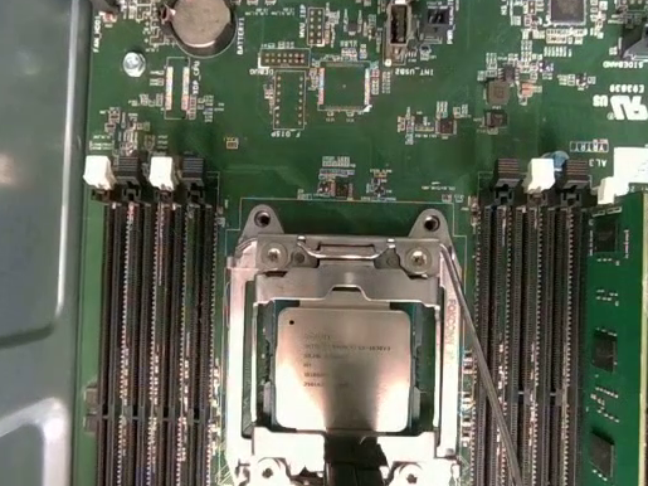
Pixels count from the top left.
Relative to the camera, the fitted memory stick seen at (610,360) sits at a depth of 0.14 metres.
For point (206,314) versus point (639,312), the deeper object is point (206,314).
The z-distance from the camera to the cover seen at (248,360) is 0.16 metres.
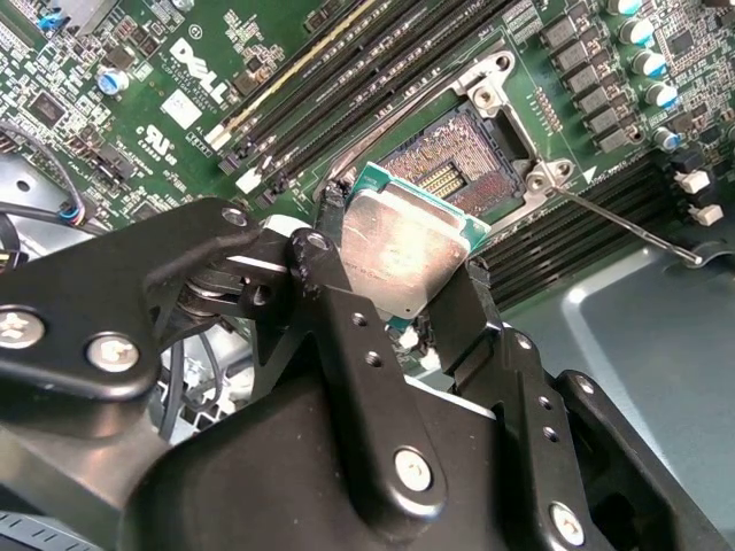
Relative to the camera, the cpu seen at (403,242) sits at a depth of 0.14 metres.
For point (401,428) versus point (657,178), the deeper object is point (657,178).
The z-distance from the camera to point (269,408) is 0.07 metres.
